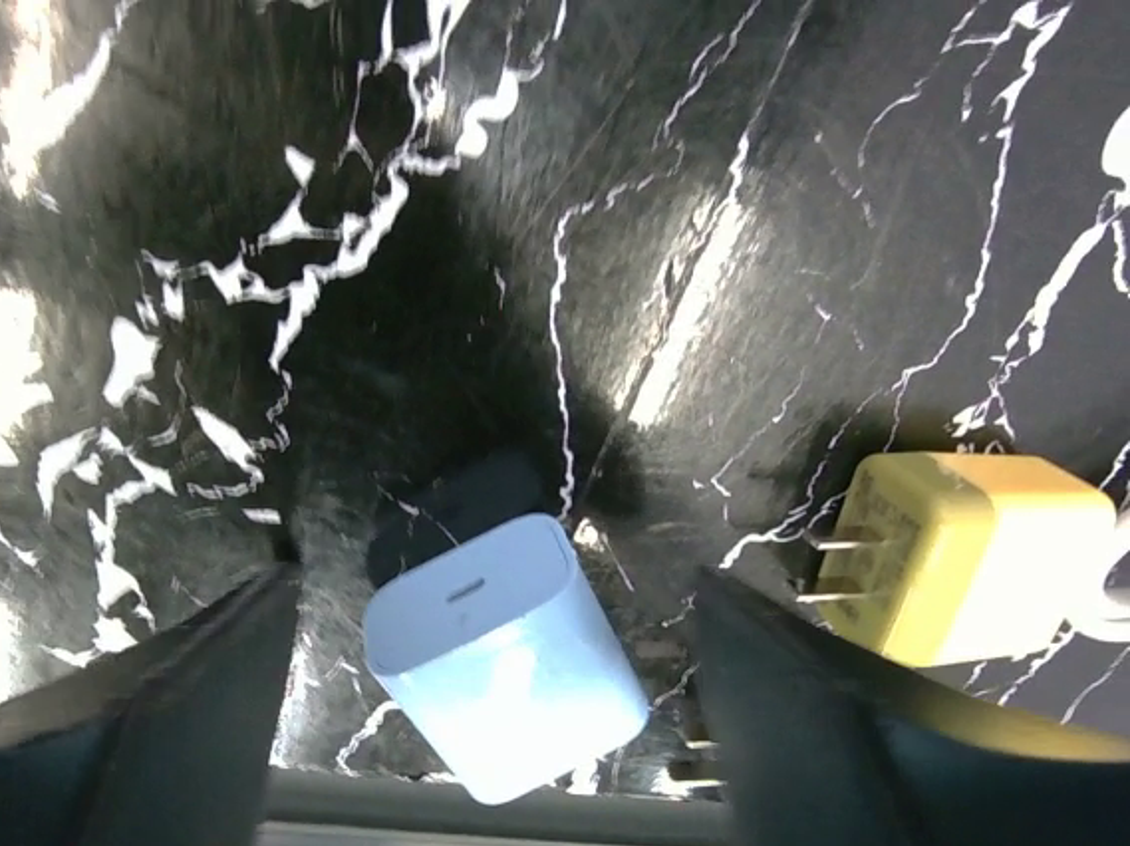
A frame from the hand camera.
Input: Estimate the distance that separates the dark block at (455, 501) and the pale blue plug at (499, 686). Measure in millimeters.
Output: 36
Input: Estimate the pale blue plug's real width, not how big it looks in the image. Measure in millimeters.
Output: 40
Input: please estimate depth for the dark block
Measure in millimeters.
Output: 151
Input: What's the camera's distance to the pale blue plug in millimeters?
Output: 138
